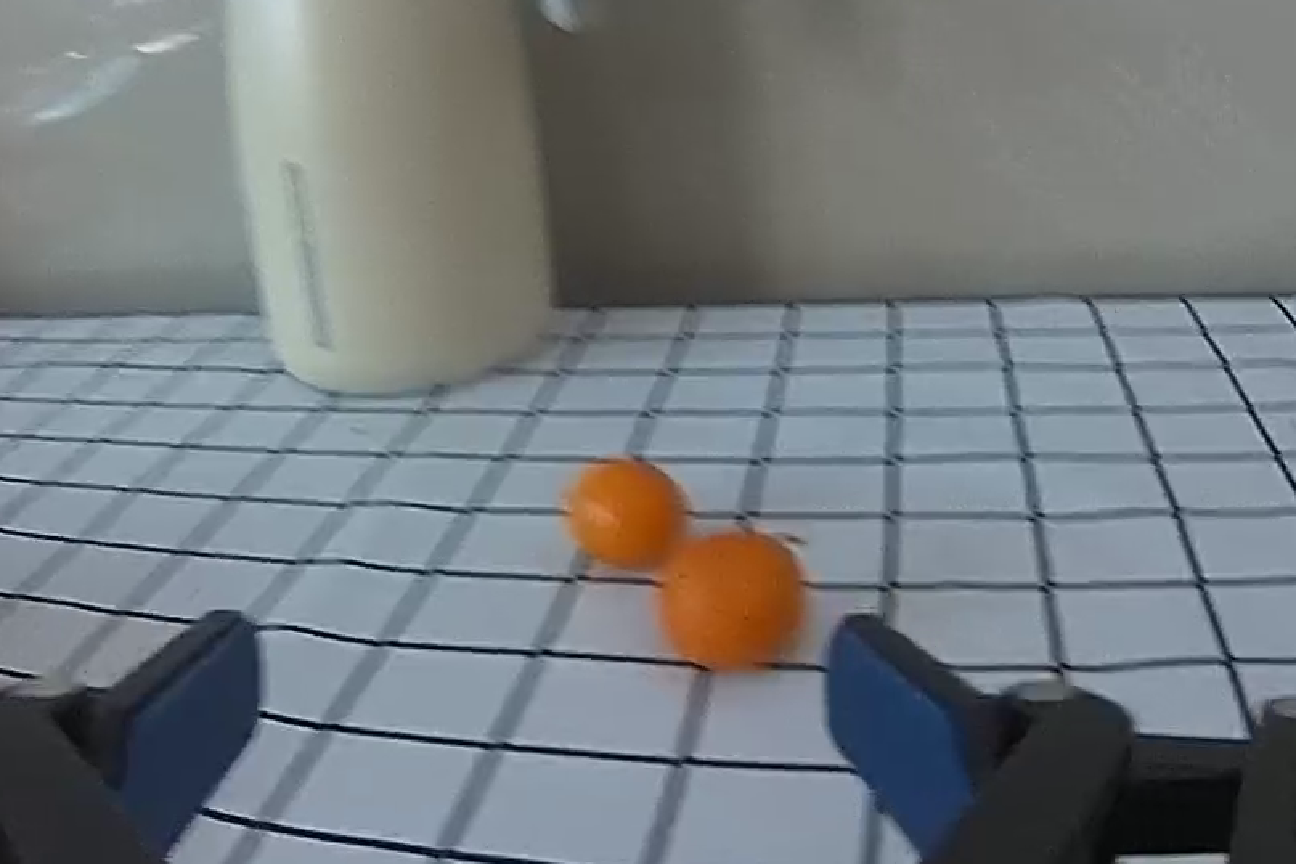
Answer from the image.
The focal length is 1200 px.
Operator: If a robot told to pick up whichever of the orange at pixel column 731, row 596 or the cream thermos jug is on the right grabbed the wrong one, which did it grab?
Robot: the cream thermos jug
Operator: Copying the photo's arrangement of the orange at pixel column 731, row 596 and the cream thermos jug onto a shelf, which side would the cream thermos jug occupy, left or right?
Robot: left
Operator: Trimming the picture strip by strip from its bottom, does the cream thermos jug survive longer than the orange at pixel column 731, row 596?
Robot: yes
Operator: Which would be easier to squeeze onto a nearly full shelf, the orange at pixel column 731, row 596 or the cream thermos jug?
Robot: the orange
